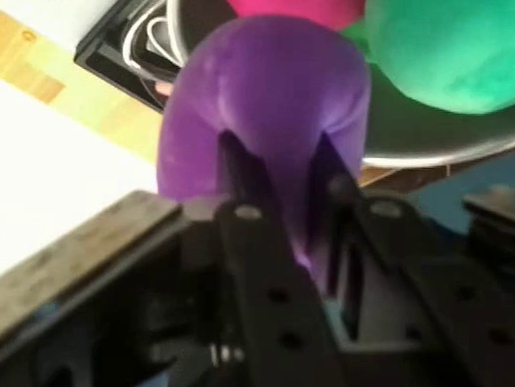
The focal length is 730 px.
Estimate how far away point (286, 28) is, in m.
0.166
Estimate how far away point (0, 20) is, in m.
0.407
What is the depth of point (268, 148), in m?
0.153
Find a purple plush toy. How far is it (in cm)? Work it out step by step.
Pixel: (273, 78)
Edge pixels: (176, 83), (360, 159)
Size in the image = sqrt((360 - 176)**2 + (159 - 83)**2) = 199 px
Physical size ~ 4.5 cm
Distance from the camera = focal length * physical size / size in the image = 730 * 4.5 / 199 = 16.5 cm
